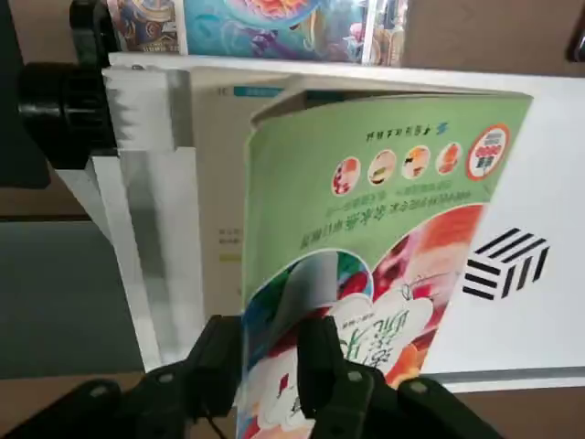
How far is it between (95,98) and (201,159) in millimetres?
52

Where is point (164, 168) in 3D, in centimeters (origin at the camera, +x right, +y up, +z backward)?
(-6.7, 2.8, -17.9)

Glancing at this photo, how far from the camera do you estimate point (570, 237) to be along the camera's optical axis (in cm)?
24.6

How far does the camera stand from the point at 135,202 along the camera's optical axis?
18.8 cm

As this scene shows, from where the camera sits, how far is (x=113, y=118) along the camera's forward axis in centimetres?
16.3

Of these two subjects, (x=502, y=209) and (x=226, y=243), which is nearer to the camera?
(x=226, y=243)

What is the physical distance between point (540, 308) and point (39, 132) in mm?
352

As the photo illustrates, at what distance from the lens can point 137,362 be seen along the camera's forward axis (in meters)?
0.412

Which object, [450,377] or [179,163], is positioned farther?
[450,377]

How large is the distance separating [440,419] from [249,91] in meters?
0.144

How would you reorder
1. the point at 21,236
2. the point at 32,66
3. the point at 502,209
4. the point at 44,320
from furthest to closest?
the point at 44,320 > the point at 21,236 > the point at 502,209 > the point at 32,66

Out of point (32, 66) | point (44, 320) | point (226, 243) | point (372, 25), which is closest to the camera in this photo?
point (32, 66)

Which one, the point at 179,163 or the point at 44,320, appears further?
the point at 44,320

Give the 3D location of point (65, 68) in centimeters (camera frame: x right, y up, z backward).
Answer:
(-10.0, 6.8, -15.3)

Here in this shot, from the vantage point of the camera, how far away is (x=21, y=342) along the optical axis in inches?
14.96

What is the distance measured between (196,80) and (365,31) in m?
0.163

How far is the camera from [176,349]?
250 millimetres

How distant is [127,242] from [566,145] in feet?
0.862

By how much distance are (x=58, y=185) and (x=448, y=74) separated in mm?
315

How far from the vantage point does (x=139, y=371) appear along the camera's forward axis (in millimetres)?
421

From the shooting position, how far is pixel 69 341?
0.386 metres

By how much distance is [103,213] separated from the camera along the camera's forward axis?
20.0 cm

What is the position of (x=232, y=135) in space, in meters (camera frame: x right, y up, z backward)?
(-0.030, 0.043, -0.172)
